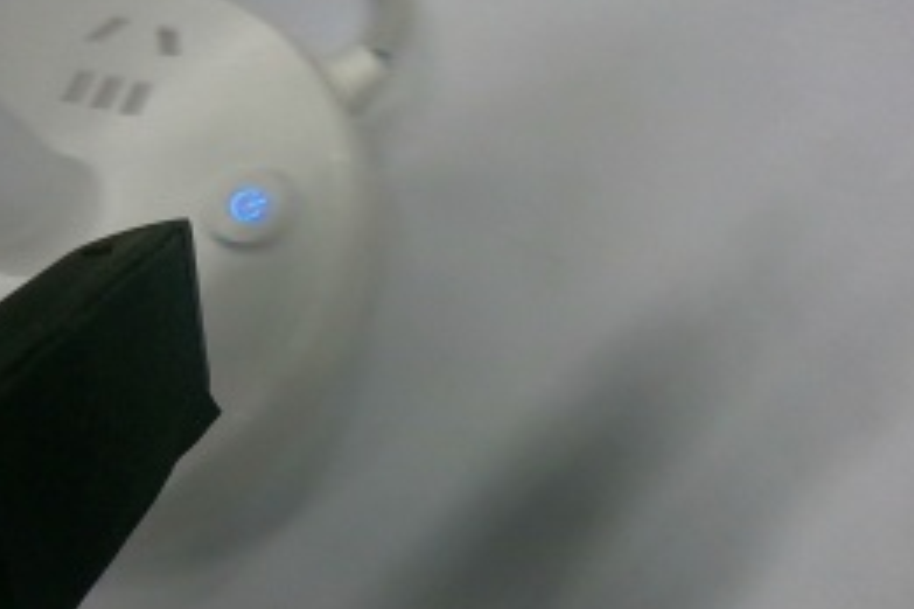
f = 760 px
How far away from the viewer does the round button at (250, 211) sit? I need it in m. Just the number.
0.141

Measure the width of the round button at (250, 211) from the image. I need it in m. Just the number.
0.016

